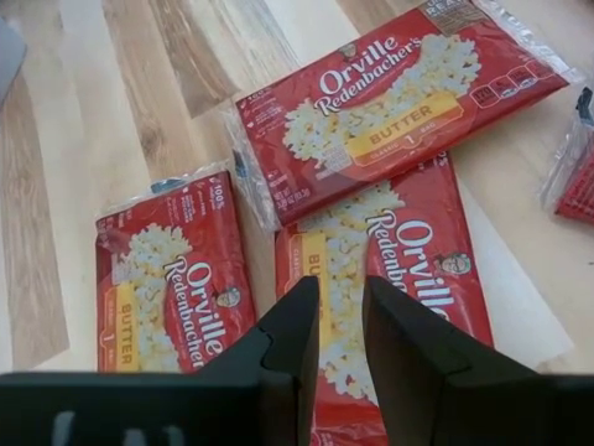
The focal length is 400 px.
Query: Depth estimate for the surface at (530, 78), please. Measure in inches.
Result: About 7.9 inches.
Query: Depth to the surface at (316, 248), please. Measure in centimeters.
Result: About 21.7 centimeters.
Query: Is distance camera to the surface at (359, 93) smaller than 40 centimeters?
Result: Yes.
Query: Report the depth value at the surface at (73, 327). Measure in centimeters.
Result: About 26.4 centimeters.
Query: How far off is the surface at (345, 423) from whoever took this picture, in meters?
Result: About 0.184 meters.
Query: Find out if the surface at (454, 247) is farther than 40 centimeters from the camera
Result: No.
